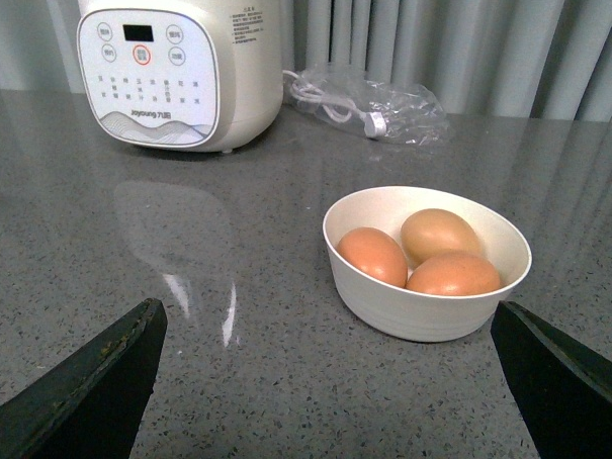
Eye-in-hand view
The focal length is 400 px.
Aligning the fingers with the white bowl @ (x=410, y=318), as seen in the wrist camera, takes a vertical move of 7.9 centimeters down.
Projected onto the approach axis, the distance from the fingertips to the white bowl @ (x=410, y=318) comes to 8.0 centimeters.
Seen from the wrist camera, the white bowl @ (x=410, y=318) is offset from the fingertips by 5.5 centimeters to the right.
